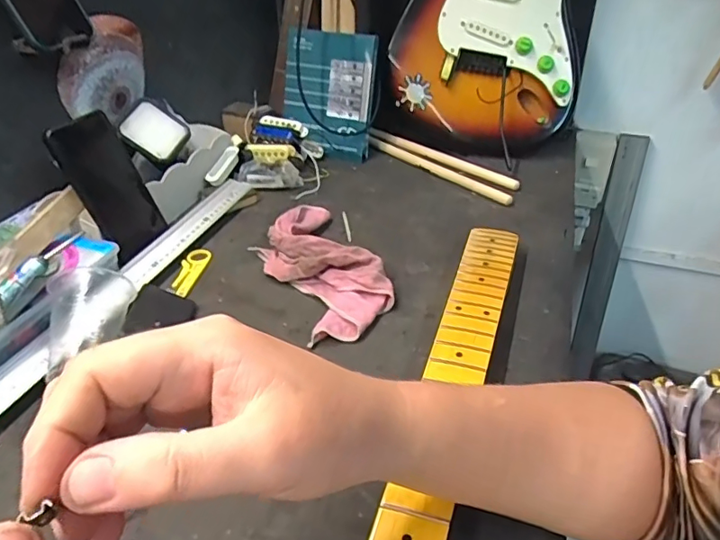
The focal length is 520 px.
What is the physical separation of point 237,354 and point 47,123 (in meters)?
0.520

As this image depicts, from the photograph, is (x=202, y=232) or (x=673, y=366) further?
(x=673, y=366)

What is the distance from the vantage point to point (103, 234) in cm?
56.0

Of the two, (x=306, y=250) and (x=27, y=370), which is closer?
(x=27, y=370)

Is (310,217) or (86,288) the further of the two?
(310,217)

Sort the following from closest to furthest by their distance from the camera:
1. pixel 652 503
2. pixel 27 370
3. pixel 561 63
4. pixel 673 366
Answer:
pixel 652 503 → pixel 27 370 → pixel 561 63 → pixel 673 366

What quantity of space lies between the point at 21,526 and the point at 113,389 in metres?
0.048

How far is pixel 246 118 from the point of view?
33.35 inches

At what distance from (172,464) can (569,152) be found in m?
0.862

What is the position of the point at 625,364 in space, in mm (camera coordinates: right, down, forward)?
(604, 214, 1139)

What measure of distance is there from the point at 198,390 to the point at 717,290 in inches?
43.65

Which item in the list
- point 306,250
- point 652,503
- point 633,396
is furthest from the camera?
point 306,250

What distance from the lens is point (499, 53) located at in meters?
0.770

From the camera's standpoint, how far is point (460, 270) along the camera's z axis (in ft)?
1.780

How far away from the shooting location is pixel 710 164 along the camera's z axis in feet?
2.889

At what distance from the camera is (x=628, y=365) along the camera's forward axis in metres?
1.136

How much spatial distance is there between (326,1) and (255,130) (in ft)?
0.716

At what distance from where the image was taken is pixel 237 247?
61.7 cm

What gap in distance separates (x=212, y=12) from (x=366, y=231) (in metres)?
0.438

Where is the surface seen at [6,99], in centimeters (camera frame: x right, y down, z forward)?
(-35.1, -17.1, 55.5)

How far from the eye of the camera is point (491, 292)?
509mm

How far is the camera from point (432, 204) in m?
0.727

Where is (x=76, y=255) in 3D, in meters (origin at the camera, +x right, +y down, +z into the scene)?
(-0.279, -0.015, 0.545)
